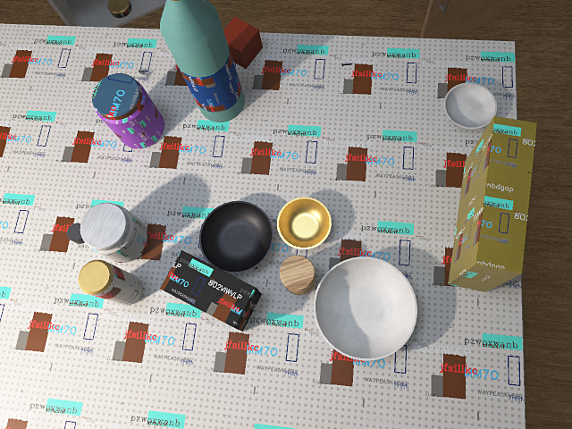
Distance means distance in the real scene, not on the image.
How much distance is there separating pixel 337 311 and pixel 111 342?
381 mm

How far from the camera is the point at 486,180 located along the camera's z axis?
0.71 m

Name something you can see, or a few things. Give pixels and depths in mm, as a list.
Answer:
- cylinder (75, 233): 893 mm
- bowl (304, 222): 881 mm
- jar (128, 111): 837 mm
- cube (242, 41): 938 mm

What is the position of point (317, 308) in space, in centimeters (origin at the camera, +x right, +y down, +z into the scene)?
(5.0, 14.9, 80.8)

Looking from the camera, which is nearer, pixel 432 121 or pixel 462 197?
pixel 462 197

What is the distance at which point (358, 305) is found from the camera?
832 millimetres

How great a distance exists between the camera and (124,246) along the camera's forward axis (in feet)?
2.69

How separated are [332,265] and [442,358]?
0.741 feet

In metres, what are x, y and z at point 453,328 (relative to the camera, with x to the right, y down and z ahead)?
(0.267, 0.182, 0.813)

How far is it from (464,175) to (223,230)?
0.42 m

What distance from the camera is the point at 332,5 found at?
75.29 inches

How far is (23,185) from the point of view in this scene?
0.95 metres

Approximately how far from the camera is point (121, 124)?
85.6cm

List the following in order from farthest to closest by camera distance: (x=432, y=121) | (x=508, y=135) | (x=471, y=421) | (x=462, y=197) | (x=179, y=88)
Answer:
1. (x=179, y=88)
2. (x=432, y=121)
3. (x=462, y=197)
4. (x=471, y=421)
5. (x=508, y=135)

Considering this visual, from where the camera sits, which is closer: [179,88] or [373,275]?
[373,275]

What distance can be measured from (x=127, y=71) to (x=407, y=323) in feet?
2.33

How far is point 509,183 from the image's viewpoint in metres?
0.70

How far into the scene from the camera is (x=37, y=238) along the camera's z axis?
0.92m
